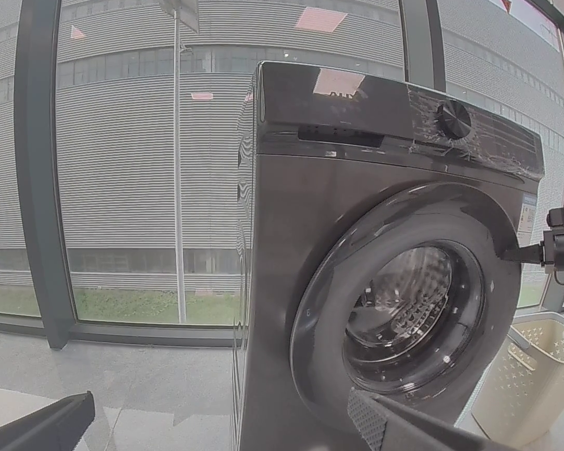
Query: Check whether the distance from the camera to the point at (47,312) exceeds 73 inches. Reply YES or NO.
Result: NO
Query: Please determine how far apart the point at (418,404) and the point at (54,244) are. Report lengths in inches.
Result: roughly 49.8 inches
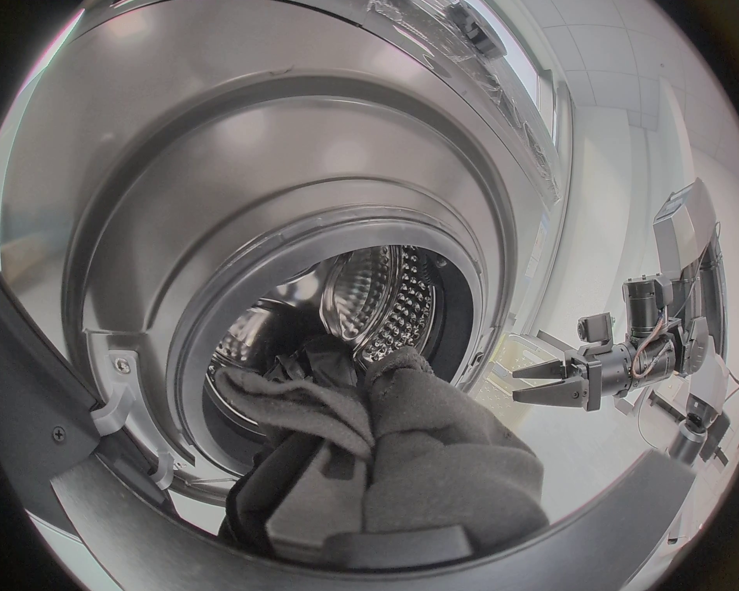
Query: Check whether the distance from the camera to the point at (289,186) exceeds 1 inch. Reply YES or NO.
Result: YES
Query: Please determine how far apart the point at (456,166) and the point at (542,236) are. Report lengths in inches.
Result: roughly 9.7 inches
